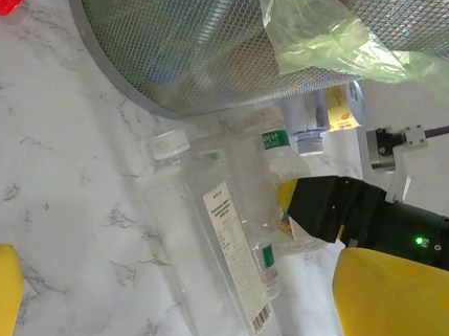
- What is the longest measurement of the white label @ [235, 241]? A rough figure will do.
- 124 millimetres.
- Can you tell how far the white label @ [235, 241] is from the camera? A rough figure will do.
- 334 millimetres.
